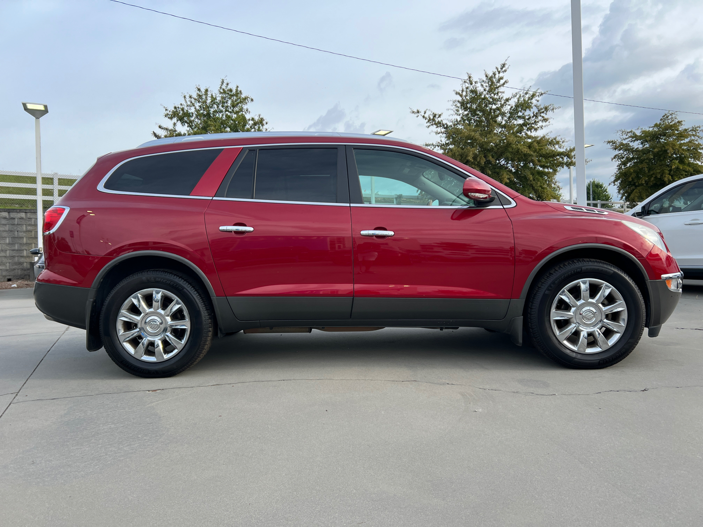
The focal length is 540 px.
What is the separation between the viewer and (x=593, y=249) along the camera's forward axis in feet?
13.6

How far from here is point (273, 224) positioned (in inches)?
158

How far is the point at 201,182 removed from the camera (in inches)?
163

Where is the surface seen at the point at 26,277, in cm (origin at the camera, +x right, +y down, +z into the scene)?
(-827, 36, 1373)

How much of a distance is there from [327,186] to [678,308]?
558 centimetres

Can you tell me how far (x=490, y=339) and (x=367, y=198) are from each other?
2142 mm

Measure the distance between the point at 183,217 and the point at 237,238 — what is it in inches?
17.1

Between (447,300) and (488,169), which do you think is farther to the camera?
(488,169)

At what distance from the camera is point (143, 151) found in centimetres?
426

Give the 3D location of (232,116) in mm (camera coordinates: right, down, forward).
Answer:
(-5123, -6331, 23203)

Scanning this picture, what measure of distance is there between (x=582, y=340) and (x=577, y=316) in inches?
7.2

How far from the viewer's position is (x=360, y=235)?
4004mm

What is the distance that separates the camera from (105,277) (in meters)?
4.11

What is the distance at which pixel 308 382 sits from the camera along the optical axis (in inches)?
153

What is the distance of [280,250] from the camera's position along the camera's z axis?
3.99 meters

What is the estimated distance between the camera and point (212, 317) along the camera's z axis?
4.12 m

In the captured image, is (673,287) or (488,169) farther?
(488,169)

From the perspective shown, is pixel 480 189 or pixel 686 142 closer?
pixel 480 189

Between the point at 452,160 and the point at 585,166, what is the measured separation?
10.1 m

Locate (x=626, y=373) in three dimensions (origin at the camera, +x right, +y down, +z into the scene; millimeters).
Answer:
(2054, 821, 4031)

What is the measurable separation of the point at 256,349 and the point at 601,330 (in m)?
2.98
